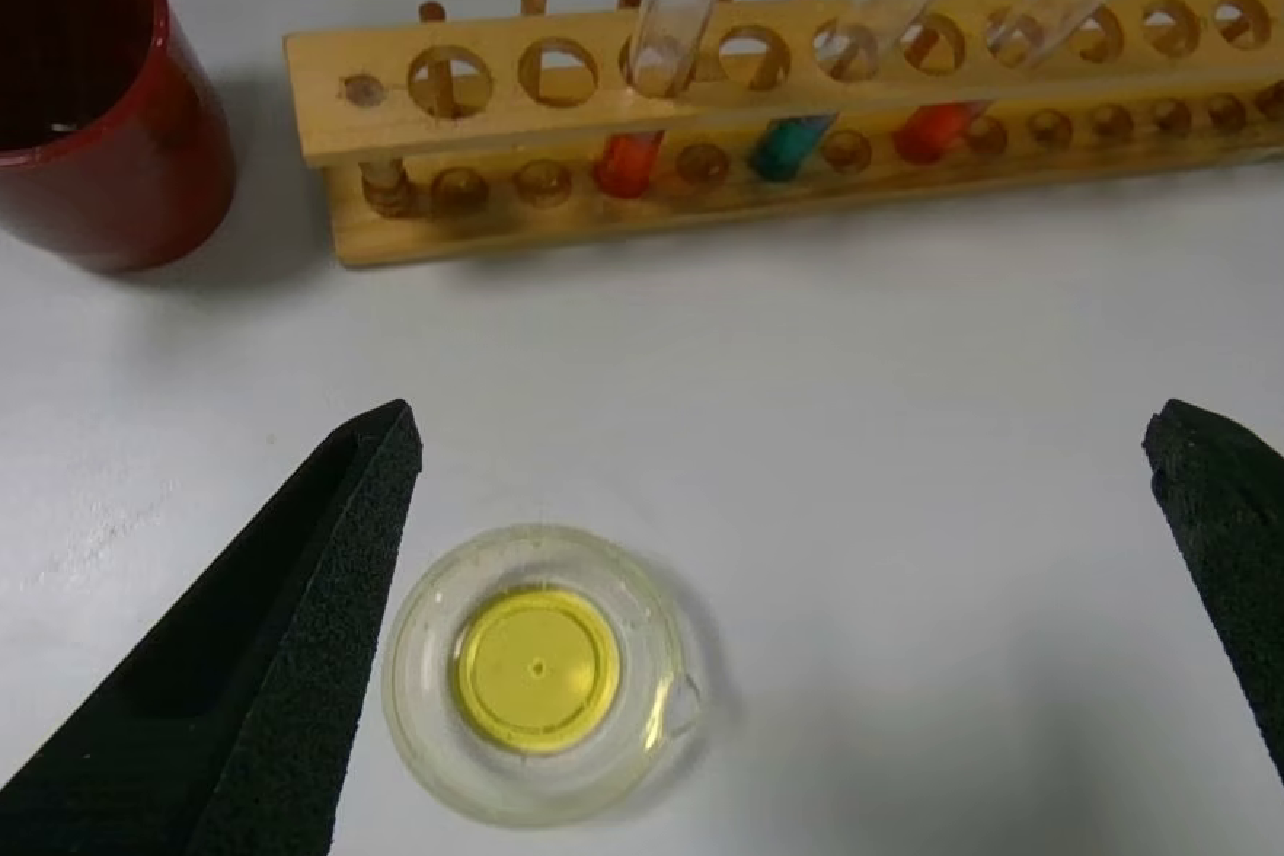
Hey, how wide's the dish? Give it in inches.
Around 4.0in.
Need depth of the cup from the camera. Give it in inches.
Around 11.1in.
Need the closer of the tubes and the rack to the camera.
The tubes.
